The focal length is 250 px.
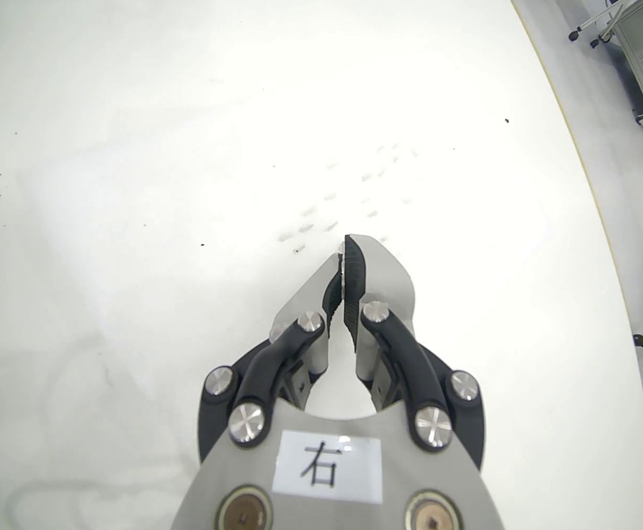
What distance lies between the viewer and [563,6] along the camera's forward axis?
163.0 centimetres

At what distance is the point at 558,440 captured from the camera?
489mm

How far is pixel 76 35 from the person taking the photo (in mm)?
383

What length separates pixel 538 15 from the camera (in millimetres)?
1502

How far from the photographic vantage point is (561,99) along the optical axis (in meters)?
1.414

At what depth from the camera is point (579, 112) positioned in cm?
144.8

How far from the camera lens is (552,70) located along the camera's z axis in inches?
56.60
